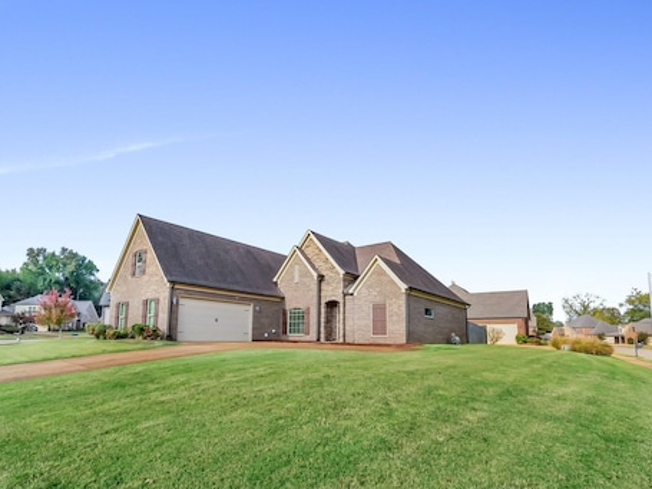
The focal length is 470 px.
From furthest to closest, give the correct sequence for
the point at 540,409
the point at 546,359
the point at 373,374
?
the point at 546,359 → the point at 373,374 → the point at 540,409

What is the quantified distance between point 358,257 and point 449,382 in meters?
25.2

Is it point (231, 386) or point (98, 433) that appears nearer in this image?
point (98, 433)

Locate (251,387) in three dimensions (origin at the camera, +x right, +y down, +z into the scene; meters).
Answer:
(-1.50, 2.90, 9.44)

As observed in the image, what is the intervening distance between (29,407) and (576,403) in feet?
34.5

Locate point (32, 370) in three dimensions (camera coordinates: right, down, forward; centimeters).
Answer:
(-873, 376, 1387)

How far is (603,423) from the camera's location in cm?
802

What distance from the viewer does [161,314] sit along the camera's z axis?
2695 cm

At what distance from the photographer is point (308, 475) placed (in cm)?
531

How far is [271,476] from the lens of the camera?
5.27 m

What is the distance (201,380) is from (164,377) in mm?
1285

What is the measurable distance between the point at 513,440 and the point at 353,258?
28.5 meters

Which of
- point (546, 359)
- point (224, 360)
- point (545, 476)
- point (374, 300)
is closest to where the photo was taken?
point (545, 476)

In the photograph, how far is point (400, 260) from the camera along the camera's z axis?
33.3 meters

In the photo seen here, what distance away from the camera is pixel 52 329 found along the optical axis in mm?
77129

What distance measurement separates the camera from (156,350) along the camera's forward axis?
62.8ft

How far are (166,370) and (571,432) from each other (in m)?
9.35

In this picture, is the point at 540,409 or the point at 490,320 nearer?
the point at 540,409

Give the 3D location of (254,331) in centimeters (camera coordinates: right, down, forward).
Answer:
(-487, 597, 3174)

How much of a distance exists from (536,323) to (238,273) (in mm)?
59515

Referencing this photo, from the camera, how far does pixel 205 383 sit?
1000 centimetres

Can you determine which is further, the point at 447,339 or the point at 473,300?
the point at 473,300

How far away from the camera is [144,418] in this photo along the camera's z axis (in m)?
7.55
